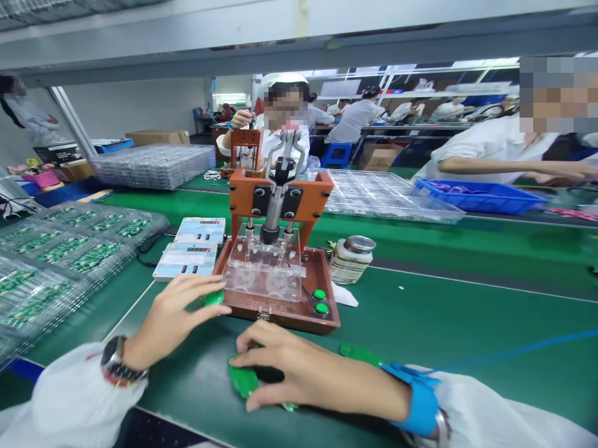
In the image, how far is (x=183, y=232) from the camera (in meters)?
0.427

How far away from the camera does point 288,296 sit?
0.295 meters

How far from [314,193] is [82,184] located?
1.080 metres

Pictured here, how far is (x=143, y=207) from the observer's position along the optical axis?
750mm

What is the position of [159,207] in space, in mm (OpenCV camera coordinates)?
(-629, -102, 758)

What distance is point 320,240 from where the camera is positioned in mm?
565

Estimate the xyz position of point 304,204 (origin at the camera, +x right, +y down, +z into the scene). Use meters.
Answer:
(0.005, -0.033, 0.267)

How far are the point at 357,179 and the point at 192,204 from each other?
0.763 meters

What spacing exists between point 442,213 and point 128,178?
1113 millimetres

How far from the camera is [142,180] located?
650 millimetres

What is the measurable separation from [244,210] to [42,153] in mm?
1079

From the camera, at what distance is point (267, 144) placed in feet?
3.549

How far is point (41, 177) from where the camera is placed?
1.631 feet

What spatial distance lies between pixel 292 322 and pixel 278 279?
8.8 centimetres

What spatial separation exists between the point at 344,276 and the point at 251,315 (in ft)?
0.676

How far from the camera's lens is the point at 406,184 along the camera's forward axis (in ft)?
3.404

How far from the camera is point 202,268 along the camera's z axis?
0.350m

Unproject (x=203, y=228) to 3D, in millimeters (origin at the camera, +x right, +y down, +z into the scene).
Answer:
(-235, 15, 451)
